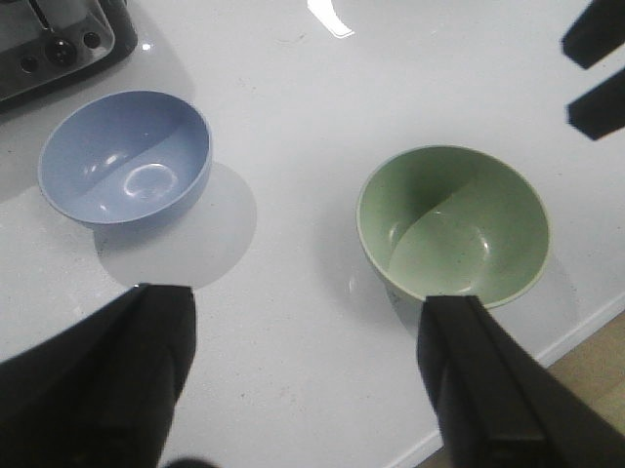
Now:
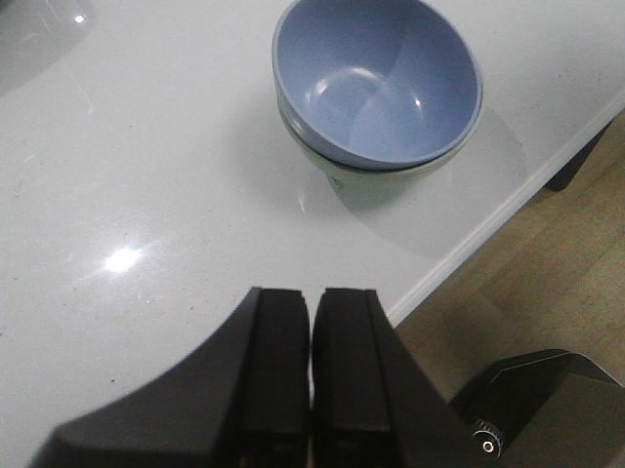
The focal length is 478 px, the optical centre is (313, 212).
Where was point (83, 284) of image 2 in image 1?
hidden
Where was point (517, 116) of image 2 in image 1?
[573, 260]
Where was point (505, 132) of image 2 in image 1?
[560, 273]
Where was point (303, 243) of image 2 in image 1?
[355, 348]
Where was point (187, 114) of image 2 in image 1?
[264, 202]
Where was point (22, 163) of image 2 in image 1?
hidden
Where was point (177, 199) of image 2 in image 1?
[244, 282]
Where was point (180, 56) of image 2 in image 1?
[266, 146]
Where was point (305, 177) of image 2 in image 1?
[364, 283]
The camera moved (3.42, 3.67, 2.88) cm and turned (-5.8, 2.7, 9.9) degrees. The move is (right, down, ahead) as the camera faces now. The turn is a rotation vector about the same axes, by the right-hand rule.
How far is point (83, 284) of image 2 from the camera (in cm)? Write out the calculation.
Same point in image 1: hidden, so can't triangulate
Estimated depth ~ 32.7 cm
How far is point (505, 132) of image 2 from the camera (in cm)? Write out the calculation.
Same point in image 1: (560, 273)
Lens distortion: small
With the camera's turn undone = (560, 273) rotated by (5.8, -2.7, -9.9) degrees = (534, 183)
Disparity in y = 183 - 132 = 51 px
Pixels from centre = 183 - 212 = -29 px
Depth = (focal length * move down - pixels from centre * move ahead) / disparity = (478 * 3.67 - (-29) * 2.88) / 51 = (1754.26 - (-83.52)) / 51 = 1837.78 / 51 = 36.0 cm
